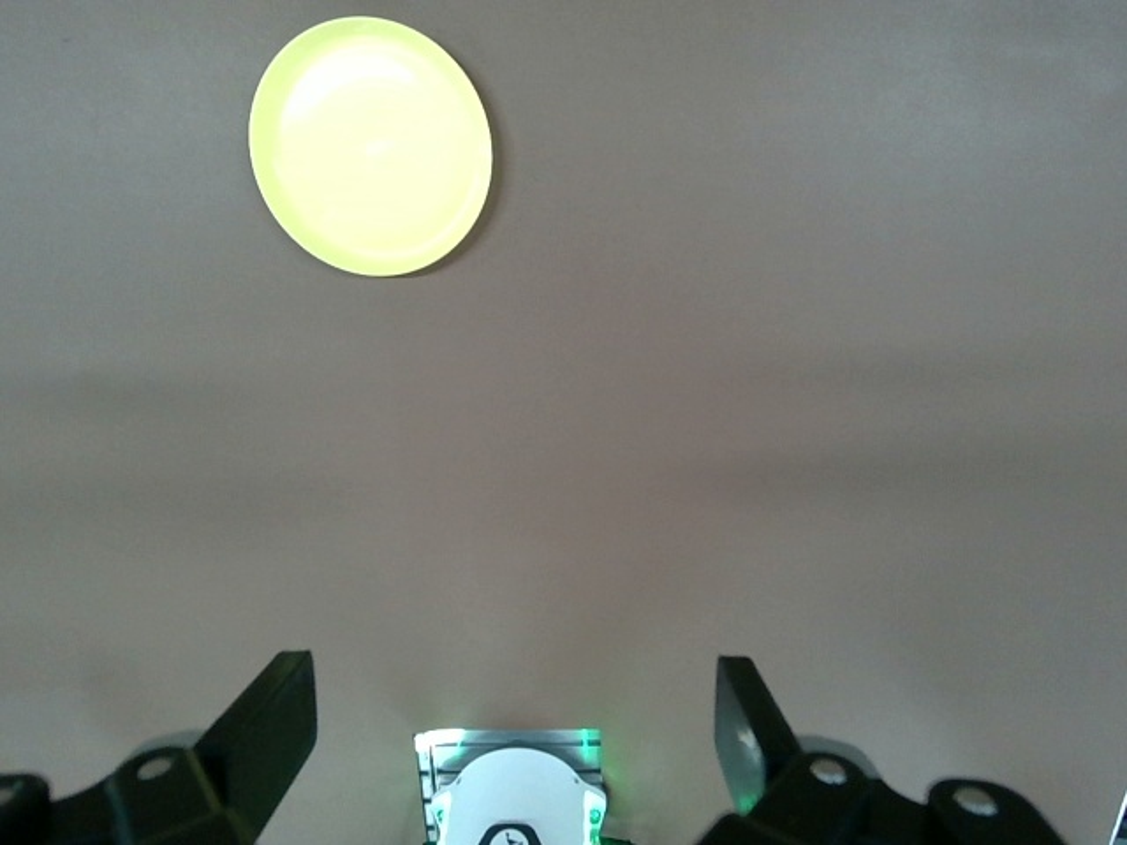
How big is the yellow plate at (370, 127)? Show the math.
Actual span ≈ 18.5 cm
Edge pixels: (278, 54), (462, 238)
Span in the image = √((462 - 278)² + (238 - 54)²) = 260 px
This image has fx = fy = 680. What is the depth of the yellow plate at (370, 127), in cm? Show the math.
Depth = focal length · actual span / span in the image = 680 · 18.5 / 260 = 48.4 cm
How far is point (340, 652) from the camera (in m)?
0.68
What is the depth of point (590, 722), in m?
0.71
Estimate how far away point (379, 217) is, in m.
0.54
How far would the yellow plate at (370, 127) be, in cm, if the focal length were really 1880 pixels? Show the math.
Depth = focal length · actual span / span in the image = 1880 · 18.5 / 260 = 133.8 cm
